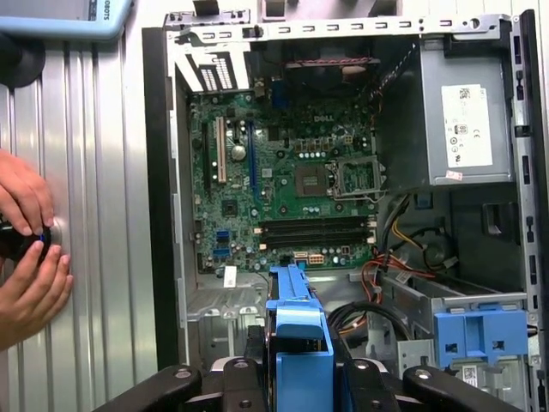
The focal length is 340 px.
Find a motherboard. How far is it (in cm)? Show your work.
Pixel: (286, 178)
Opposite edges: (193, 185), (381, 176)
Apparent span = √((381 − 193)² + (185 − 176)²) = 188 px
Real span ≈ 24.6 cm
Distance from the camera = focal length × real span / apparent span = 340 × 24.6 / 188 = 44.5 cm
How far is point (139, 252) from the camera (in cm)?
47.1
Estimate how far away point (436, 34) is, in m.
0.313
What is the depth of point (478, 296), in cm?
30.7
